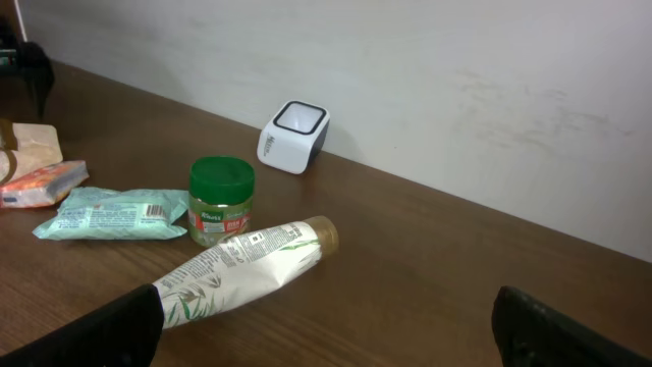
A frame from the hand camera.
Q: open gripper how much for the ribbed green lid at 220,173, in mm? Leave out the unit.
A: 61
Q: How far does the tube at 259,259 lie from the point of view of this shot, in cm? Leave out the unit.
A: 30.5
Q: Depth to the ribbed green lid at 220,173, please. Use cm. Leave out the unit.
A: 33.6
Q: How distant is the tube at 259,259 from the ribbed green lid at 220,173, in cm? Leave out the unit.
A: 9.7
